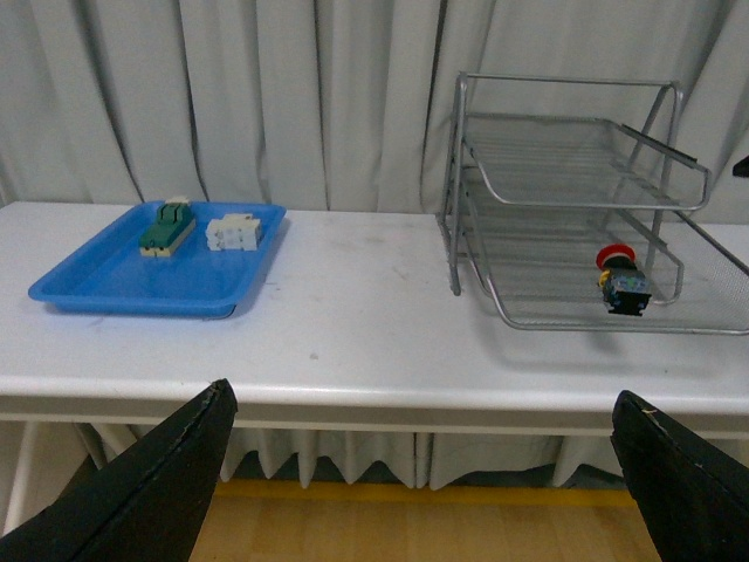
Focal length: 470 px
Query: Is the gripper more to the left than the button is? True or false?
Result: True.
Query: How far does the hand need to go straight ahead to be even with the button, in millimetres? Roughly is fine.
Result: 305
